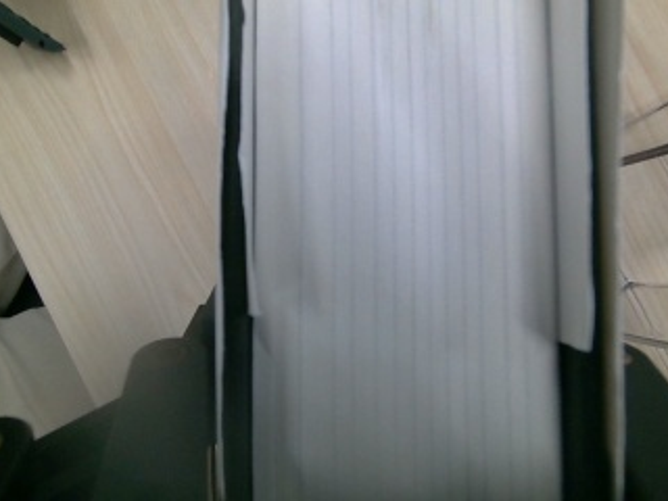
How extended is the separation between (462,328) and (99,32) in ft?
0.928

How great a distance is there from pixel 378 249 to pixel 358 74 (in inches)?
1.06

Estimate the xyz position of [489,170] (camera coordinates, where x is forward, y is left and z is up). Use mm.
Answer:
(69, -23, 12)

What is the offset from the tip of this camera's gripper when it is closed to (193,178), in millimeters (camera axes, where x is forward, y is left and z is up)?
(146, 86, 48)

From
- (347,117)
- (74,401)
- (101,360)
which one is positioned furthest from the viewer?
(74,401)

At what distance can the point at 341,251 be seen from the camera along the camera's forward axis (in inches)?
2.74

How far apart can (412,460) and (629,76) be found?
0.287m

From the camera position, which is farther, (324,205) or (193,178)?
(193,178)

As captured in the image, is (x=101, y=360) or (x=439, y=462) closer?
(x=439, y=462)

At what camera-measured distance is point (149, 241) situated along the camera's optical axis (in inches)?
10.12

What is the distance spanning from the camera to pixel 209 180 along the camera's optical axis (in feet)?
0.849

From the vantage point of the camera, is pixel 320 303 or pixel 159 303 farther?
pixel 159 303

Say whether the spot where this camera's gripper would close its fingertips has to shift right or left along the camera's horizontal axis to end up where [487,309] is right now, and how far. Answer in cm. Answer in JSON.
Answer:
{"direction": "right", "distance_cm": 1.8}

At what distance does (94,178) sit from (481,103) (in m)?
0.248

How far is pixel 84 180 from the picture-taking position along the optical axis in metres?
0.257

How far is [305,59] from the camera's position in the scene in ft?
0.225

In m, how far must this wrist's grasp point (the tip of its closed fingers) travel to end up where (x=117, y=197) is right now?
0.198

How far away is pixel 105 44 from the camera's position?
0.259 metres

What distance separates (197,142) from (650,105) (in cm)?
26.3

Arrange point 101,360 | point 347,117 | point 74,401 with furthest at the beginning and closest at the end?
point 74,401, point 101,360, point 347,117

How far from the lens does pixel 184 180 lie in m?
0.258

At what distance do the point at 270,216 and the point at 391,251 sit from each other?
0.019m

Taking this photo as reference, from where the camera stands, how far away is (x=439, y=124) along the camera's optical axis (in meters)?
0.069

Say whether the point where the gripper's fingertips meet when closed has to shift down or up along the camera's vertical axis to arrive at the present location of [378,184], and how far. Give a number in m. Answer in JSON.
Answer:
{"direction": "up", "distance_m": 0.016}

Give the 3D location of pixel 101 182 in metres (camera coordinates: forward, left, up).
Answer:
(0.257, 0.135, 0.039)

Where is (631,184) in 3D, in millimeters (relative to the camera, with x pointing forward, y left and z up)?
(266, -171, 38)

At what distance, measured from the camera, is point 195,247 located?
258 millimetres
